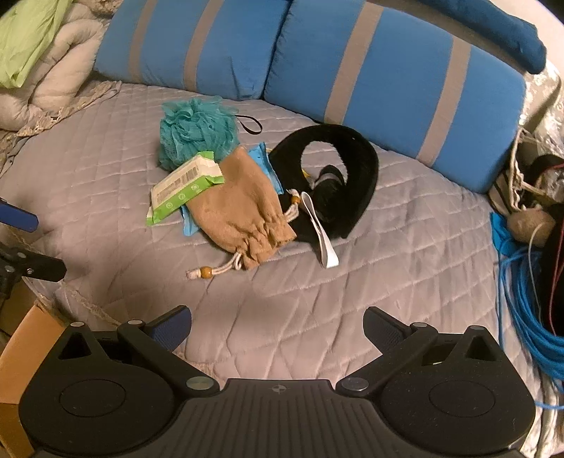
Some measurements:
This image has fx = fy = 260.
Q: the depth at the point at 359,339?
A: The camera is 24.5 centimeters from the point at 359,339.
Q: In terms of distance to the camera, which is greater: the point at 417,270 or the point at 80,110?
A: The point at 80,110 is the farther one.
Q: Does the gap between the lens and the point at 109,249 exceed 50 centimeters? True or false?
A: False
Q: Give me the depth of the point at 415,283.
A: Around 29.9 centimeters.
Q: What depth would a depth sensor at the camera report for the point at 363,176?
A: That's 26.1 centimeters.
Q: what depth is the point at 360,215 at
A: About 26.4 centimeters from the camera.
